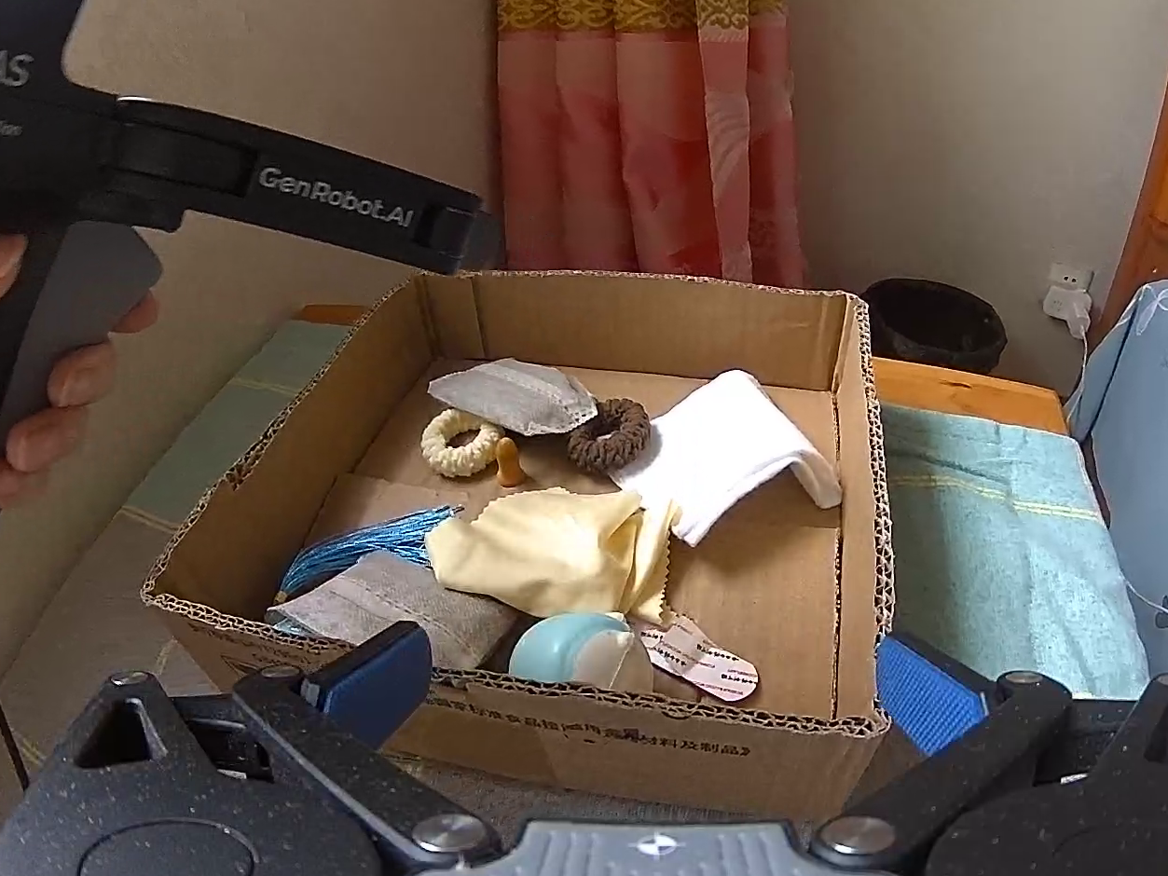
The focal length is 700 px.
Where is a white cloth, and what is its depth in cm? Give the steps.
Location: (723, 440)
Opposite edges: (672, 528), (791, 422)
Span in the image = √((791 - 672)² + (528 - 422)²) = 159 px
Physical span ≈ 7.1 cm
Distance = focal length · physical span / span in the image = 700 · 7.1 / 159 = 31.3 cm
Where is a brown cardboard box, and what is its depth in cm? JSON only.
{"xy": [790, 582], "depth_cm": 28.2}
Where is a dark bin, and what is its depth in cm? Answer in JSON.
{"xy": [920, 321], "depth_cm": 114.0}
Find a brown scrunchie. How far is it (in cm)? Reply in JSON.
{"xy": [614, 435], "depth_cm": 33.0}
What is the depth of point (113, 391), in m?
0.333
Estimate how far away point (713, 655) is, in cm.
25.5
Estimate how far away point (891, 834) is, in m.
0.057
